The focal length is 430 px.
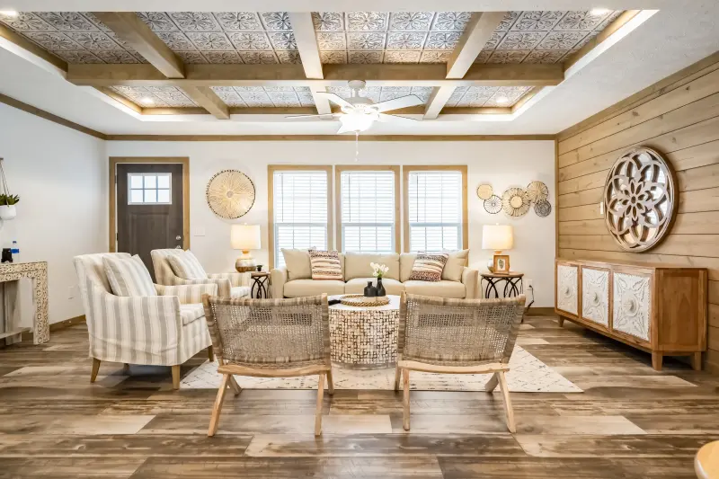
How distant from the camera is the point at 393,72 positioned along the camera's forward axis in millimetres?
4117

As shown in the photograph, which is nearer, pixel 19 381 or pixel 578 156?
pixel 19 381

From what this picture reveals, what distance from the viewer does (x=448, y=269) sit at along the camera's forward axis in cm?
579

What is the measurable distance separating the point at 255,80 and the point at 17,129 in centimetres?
290

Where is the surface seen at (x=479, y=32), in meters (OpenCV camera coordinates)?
(0.90, -1.54, 3.18)

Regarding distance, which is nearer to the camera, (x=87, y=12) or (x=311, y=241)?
(x=87, y=12)

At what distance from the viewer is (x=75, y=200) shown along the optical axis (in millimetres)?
5727

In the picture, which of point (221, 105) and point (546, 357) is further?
point (221, 105)

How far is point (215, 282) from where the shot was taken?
4484mm

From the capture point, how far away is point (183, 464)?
84.0 inches

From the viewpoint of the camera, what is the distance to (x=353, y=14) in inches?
126

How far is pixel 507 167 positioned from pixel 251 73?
4055 millimetres

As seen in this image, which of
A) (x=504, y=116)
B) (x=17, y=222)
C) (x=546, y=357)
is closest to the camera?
(x=546, y=357)

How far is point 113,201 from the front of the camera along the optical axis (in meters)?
6.41

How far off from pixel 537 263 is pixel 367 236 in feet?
8.48

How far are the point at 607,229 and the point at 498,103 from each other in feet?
6.65

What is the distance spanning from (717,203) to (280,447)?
3.81 metres

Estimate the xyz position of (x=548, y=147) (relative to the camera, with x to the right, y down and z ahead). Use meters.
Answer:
(2.84, -1.38, 6.39)

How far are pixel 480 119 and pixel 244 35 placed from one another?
3354 mm

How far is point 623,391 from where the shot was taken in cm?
312

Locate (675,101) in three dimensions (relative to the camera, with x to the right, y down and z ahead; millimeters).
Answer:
(2917, -1278, 3930)

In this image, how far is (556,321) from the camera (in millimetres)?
5793

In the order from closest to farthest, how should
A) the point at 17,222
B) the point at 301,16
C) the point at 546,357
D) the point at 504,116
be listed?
1. the point at 301,16
2. the point at 546,357
3. the point at 17,222
4. the point at 504,116
